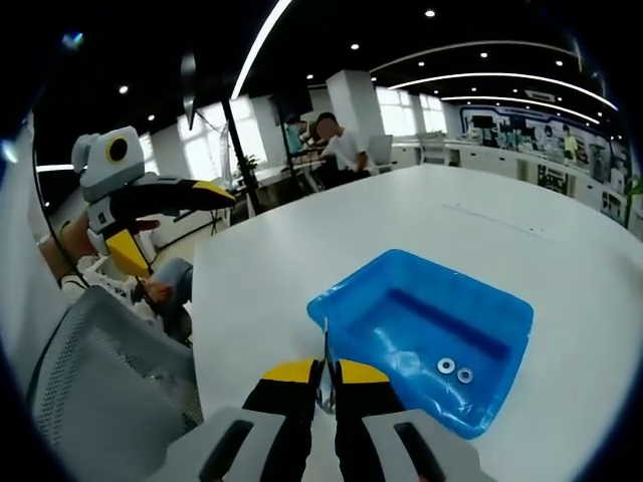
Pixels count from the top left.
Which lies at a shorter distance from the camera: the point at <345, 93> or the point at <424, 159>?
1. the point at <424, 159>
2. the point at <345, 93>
1. the point at <424, 159>
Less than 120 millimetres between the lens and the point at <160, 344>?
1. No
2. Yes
1. No
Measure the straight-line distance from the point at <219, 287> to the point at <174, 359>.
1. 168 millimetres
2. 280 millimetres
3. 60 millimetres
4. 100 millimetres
1. 168 millimetres
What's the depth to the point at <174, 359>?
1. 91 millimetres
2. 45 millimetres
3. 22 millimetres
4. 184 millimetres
4. 184 millimetres
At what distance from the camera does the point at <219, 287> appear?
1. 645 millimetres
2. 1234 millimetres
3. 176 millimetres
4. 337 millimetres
4. 337 millimetres
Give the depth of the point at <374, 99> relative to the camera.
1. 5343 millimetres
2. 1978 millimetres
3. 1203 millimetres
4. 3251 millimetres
4. 3251 millimetres
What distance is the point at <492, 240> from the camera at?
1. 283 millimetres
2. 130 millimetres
1. 283 millimetres
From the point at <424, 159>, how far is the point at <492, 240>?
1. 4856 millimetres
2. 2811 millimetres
2. 2811 millimetres
